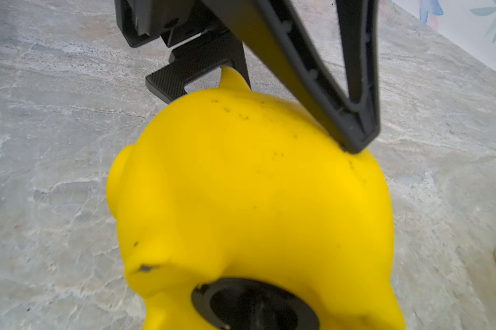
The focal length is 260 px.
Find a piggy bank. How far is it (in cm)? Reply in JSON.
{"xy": [238, 194], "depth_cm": 7.6}
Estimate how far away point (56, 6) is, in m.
0.288
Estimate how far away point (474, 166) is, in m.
0.271
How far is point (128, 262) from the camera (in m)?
0.083
